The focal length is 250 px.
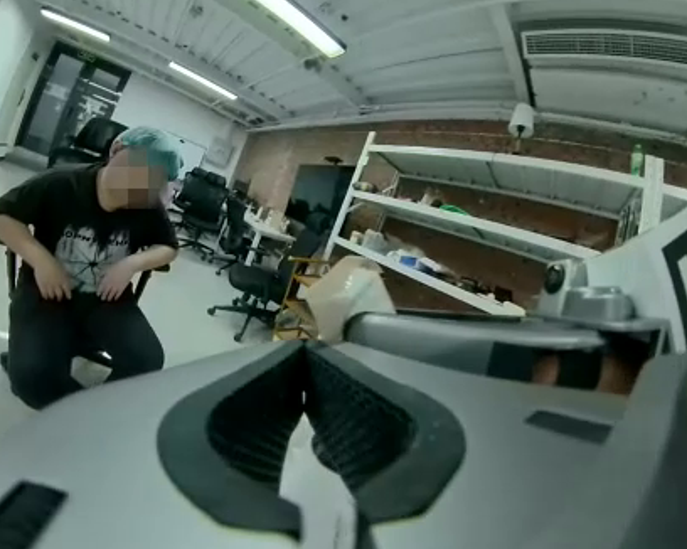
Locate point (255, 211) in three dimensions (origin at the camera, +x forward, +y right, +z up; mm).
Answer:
(4014, -1489, 1045)

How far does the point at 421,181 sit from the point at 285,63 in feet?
7.74

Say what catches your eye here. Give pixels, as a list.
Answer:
- thin white strip [320,511]

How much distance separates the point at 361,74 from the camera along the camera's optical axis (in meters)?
2.41

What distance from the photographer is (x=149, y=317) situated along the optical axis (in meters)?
1.55

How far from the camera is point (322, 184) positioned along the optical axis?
2.64 meters

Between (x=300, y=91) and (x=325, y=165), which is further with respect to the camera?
(x=300, y=91)

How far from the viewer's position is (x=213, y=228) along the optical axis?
3.15 meters

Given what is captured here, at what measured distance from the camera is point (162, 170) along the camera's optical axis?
60.1 centimetres

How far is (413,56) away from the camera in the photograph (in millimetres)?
1850

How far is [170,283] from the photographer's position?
2153mm

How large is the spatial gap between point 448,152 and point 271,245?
247.0 cm

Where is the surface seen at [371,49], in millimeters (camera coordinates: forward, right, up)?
(1908, 365, 2171)

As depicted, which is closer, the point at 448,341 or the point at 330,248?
the point at 448,341

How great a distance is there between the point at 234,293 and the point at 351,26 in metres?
2.96

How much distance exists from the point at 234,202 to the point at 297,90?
2.13 metres

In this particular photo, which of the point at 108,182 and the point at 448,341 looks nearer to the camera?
the point at 448,341

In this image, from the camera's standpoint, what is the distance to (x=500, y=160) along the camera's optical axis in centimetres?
135.4
